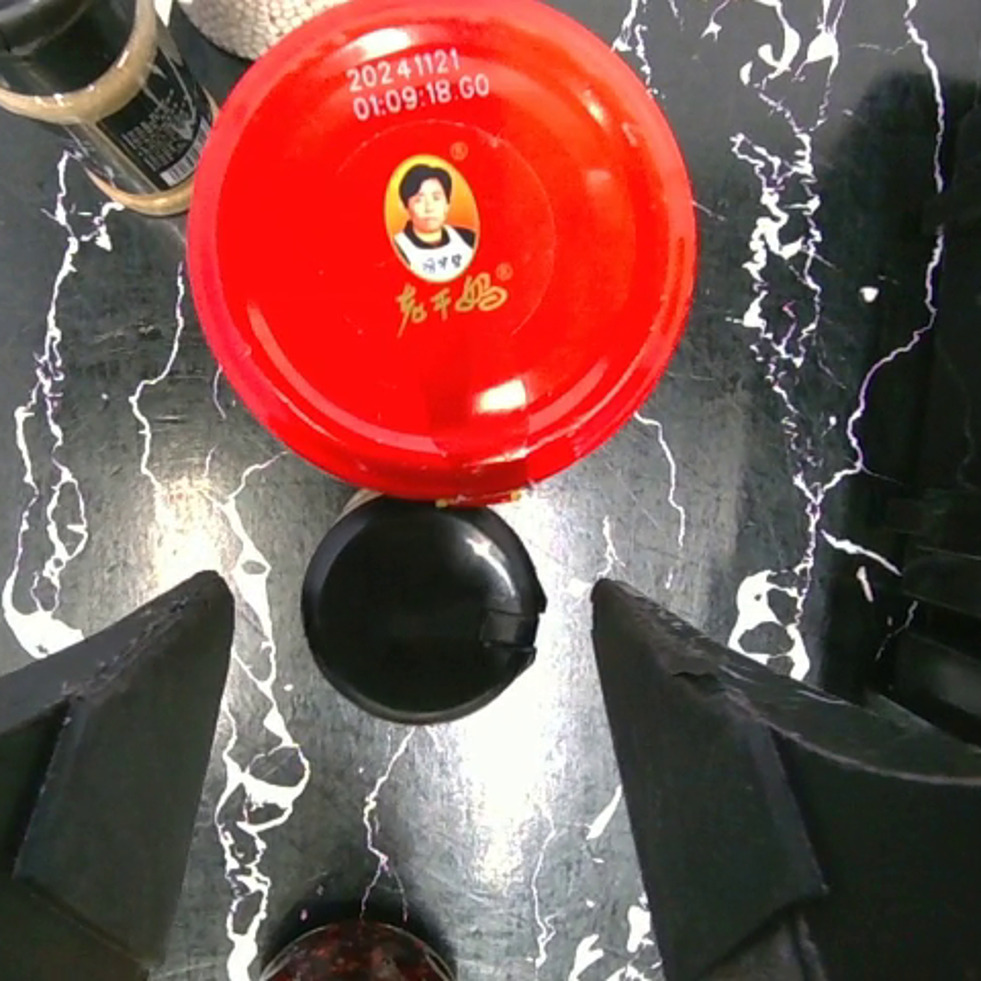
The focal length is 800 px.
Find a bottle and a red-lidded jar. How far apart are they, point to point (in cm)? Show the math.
Bottle: at (92, 70), depth ~ 14.7 cm
Red-lidded jar: at (444, 225), depth ~ 9.7 cm
Difference across the image ~ 7.9 cm
Depth difference = 14.7 - 9.7 = 5.0 cm
Total distance = sqrt(difference across the image**2 + depth difference**2) = sqrt(7.9**2 + 5.0**2) = 9.3 cm
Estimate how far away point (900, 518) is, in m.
0.24
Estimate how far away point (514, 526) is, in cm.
23.9
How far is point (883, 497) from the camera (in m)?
0.24
